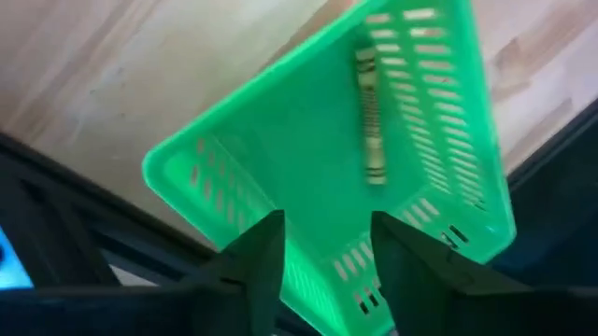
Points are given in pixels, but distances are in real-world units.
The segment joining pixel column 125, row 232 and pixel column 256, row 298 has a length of 108 mm.
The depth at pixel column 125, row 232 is 143 mm.
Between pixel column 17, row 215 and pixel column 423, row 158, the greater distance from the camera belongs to pixel column 423, row 158.
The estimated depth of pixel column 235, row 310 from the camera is 50 mm.
